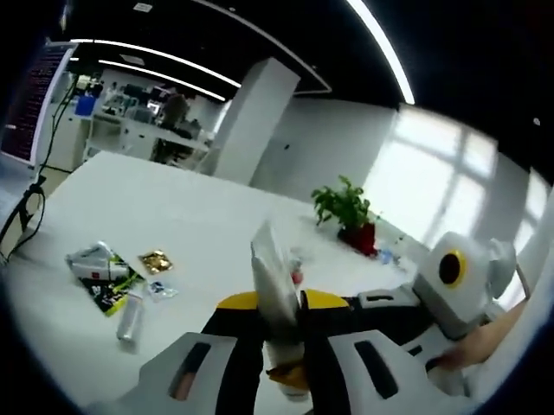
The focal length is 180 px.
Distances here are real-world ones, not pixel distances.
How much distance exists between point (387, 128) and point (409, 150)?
517 millimetres

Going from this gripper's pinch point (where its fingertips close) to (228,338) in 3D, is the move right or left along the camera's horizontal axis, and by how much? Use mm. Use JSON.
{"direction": "left", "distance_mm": 18}

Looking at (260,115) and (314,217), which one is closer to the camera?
(314,217)

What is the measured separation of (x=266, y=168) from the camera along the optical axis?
400.4cm

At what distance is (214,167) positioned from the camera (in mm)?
2807

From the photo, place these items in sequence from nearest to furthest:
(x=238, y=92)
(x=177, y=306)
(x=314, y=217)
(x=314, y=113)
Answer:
(x=177, y=306) < (x=314, y=217) < (x=238, y=92) < (x=314, y=113)

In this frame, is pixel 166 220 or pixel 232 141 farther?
pixel 232 141

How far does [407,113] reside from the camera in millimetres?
2042

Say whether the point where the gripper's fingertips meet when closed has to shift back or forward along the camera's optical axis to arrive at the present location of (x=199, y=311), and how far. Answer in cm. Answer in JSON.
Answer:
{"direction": "forward", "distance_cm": 14.4}

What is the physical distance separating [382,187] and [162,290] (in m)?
2.623

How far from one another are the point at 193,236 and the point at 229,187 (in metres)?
0.657

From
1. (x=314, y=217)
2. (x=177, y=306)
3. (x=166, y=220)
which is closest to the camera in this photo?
(x=177, y=306)

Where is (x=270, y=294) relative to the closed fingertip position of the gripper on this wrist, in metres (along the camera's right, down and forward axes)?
(-0.003, -0.008, -0.043)

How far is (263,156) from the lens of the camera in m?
4.119

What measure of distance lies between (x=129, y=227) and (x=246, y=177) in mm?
2974

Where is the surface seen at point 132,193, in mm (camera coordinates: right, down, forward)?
(-516, -47, 487)

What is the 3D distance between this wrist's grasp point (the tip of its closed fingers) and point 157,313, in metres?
0.255

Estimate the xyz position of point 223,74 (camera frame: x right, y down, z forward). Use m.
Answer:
(-1.541, -3.553, 3.847)

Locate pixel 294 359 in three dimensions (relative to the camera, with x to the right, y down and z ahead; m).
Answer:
(0.008, 0.089, 0.080)

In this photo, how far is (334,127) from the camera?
9.649 ft

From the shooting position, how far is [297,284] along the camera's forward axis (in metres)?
0.288

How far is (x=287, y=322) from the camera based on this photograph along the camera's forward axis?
0.268 ft

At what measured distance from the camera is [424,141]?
1857 millimetres

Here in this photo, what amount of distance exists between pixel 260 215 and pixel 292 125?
330.1cm

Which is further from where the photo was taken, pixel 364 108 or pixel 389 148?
pixel 364 108

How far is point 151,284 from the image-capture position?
0.847 feet

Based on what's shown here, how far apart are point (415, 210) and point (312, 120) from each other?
248.0 centimetres
